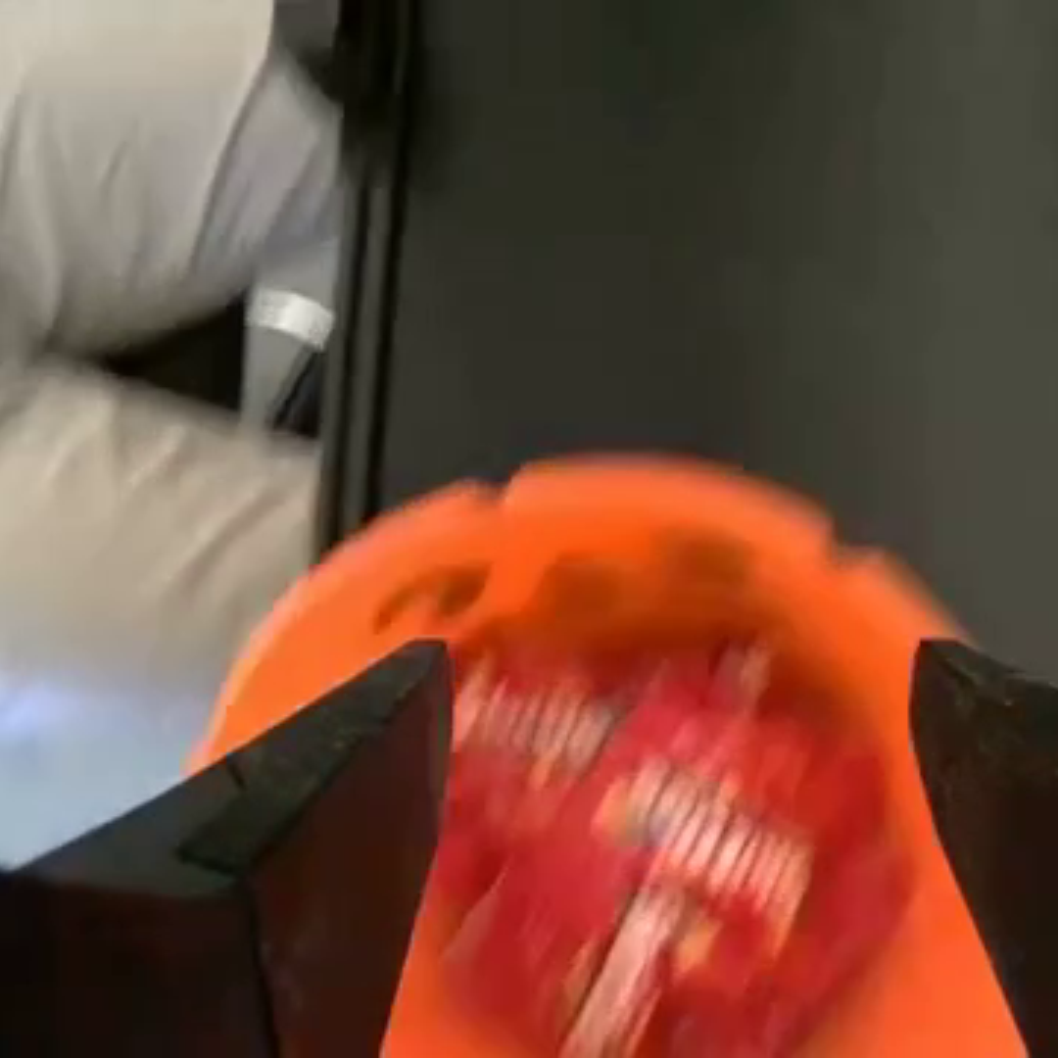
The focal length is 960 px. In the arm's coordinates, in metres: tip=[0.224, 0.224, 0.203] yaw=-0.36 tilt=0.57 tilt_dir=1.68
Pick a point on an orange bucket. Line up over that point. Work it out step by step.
Orange bucket: pixel (618, 548)
Where the gripper would land: (798, 672)
Gap right in the image ≈ -0.039 m
Gap up in the image ≈ 0.029 m
Image right, in the arm's axes = (cos(yaw), sin(yaw)) = (cos(-0.36), sin(-0.36)) = (0.936, -0.352)
Image up, in the arm's axes = (-sin(yaw), cos(yaw)) = (0.352, 0.936)
Move = gap right × image right + gap up × image up = -0.039 × (0.936, -0.352) + 0.029 × (0.352, 0.936) = (-0.026, 0.041) m
Target = tip + move = (0.224, 0.224) + (-0.026, 0.041) = (0.198, 0.265) m
Distance to move = √((-0.026)² + 0.041²) = 0.049 m
Lined up before the move (within 0.02 m)? 0.049 ≥ 0.02, so no
